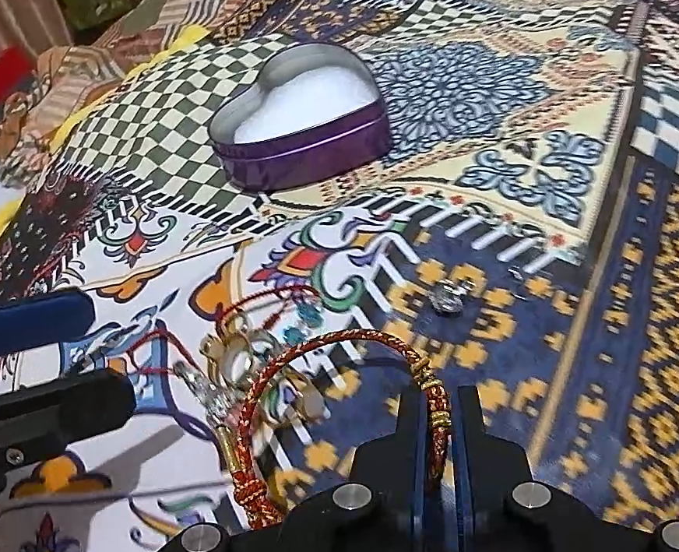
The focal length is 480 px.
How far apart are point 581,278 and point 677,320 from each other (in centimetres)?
3.8

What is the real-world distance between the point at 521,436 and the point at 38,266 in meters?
0.286

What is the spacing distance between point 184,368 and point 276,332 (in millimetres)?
35

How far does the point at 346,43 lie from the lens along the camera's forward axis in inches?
15.42

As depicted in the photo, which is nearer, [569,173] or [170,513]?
[170,513]

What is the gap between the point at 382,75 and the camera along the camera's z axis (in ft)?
0.963

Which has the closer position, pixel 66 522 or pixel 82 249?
pixel 66 522

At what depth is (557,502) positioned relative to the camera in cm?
6.9

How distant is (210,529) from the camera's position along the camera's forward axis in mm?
70

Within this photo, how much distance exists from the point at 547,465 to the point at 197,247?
0.196 meters

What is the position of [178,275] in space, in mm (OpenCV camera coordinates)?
(-80, -1, 230)

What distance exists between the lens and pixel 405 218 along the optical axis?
6.89 inches

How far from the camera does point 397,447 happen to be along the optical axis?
93mm

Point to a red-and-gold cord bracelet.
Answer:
(321,361)

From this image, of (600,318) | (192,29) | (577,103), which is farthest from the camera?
(192,29)

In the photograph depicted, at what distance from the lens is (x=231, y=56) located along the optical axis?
357mm

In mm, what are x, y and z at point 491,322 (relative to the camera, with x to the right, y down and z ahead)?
(47, 15, 145)

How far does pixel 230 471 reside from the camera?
12.8cm
